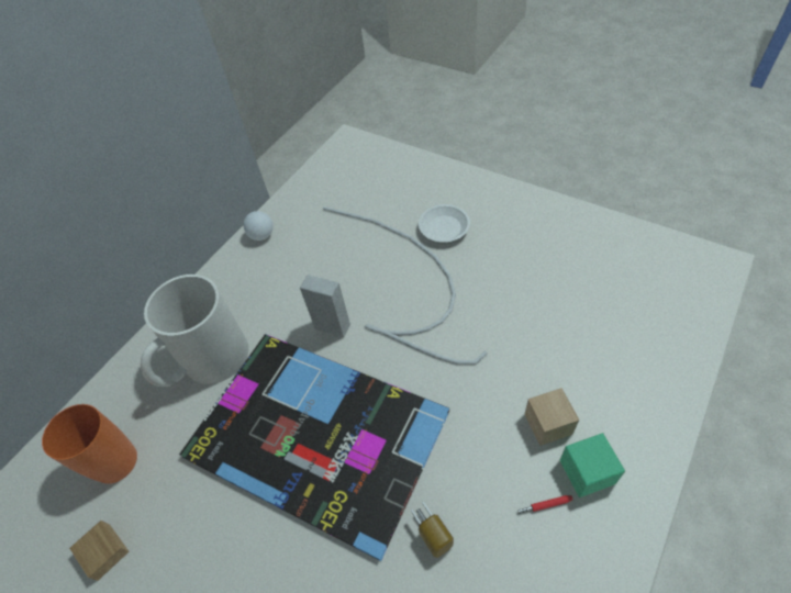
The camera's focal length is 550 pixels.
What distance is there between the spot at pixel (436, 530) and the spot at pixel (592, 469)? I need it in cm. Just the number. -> 15.4
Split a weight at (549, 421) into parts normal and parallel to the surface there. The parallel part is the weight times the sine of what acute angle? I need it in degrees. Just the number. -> 0
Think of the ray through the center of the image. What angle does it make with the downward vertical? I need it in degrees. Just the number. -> 37
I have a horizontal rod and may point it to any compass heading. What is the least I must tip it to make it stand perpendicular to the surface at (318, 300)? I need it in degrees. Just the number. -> 0
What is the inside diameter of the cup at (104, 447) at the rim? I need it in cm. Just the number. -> 5.4
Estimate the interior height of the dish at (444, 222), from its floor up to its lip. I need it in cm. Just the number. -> 1.0
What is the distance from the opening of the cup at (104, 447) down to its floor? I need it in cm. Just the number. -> 8.2
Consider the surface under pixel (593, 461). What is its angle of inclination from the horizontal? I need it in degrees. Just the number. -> 0
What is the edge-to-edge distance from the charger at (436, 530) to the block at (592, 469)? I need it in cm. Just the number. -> 12.9
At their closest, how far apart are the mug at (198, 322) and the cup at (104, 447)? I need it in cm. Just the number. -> 5.1
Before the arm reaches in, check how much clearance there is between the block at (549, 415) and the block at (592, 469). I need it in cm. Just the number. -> 1.9
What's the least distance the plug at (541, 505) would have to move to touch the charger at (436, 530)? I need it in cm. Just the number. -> 6.8
